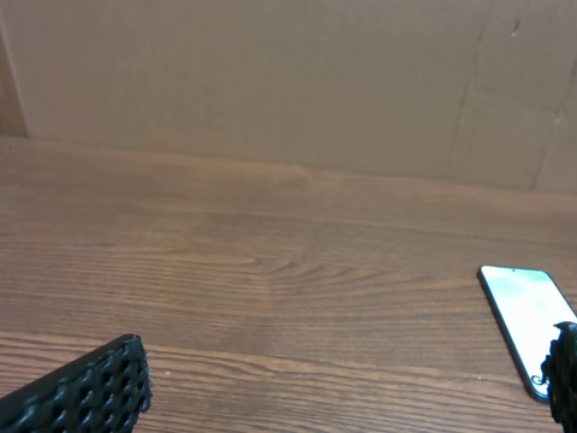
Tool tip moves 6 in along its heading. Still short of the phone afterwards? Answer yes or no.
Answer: Yes
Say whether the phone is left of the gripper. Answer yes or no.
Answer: No
